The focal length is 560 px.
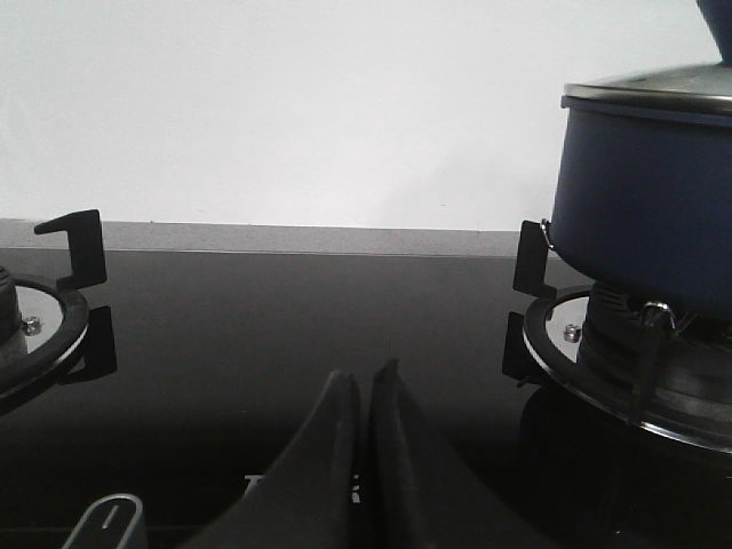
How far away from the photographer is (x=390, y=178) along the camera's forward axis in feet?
1.814

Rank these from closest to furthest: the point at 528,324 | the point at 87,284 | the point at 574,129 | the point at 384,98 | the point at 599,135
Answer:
the point at 599,135
the point at 574,129
the point at 528,324
the point at 87,284
the point at 384,98

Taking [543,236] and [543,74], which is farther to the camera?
[543,74]

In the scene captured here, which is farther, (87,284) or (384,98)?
(384,98)

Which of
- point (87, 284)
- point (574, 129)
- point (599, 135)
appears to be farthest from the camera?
point (87, 284)

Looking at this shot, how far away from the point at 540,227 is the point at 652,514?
0.183 meters

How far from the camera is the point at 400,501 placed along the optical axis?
66 millimetres

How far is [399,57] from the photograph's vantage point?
0.516 m

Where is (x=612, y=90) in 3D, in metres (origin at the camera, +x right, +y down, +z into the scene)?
(0.108, -0.071, 0.250)

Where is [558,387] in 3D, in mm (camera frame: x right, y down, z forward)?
(104, 73, 306)

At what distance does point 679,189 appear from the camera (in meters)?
0.234

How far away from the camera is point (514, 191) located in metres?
0.567

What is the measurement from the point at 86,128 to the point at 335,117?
22.7cm

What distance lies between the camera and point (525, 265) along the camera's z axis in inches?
14.91

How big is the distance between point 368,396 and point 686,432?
0.149 metres

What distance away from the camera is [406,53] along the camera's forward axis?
1.689 ft

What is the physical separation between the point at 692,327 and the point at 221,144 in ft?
1.353

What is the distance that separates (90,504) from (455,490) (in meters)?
0.203

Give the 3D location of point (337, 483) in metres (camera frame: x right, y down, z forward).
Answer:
(-0.003, 0.028, 0.068)

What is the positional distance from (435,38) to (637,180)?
31.5cm

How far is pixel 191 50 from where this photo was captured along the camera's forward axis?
50.0 cm

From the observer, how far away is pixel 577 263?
29.1 cm

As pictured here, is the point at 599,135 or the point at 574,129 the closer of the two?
the point at 599,135
